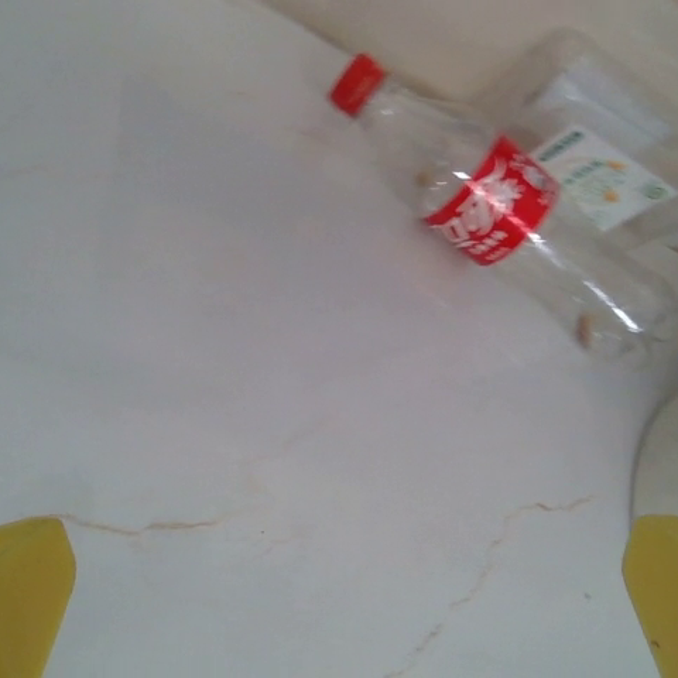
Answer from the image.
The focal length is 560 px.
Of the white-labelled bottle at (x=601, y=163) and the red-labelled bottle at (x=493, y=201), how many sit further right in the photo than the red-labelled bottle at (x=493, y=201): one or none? one
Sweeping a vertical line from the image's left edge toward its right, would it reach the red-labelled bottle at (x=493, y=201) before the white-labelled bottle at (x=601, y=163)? yes
